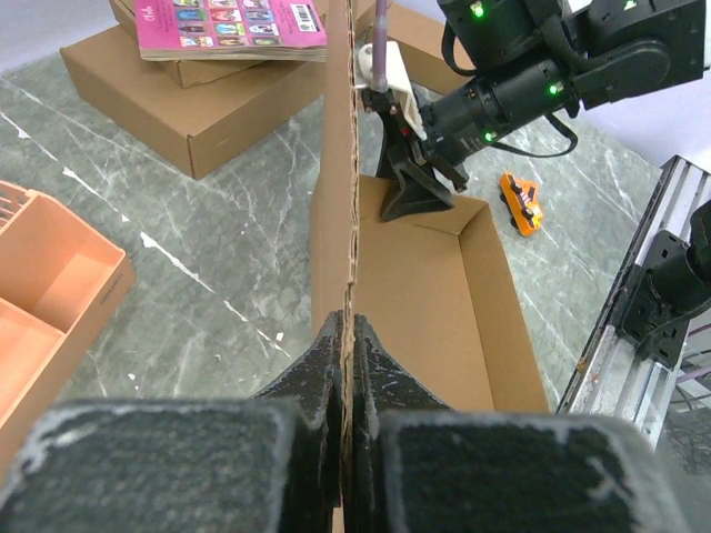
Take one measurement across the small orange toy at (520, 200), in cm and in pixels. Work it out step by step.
Actual span ≈ 7.3 cm
Endpoints: (517, 179), (526, 235)
Span in the image = √((526 − 517)² + (235 − 179)²) = 57 px
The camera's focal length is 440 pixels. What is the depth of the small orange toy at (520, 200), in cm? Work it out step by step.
Distance from the camera = focal length × actual span ÷ span in the image = 440 × 7.3 ÷ 57 = 56.4 cm
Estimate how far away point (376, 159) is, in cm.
54.9
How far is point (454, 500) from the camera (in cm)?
3.3
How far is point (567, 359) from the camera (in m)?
0.46
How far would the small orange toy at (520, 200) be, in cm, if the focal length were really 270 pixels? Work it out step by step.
Distance from the camera = focal length × actual span ÷ span in the image = 270 × 7.3 ÷ 57 = 34.6 cm
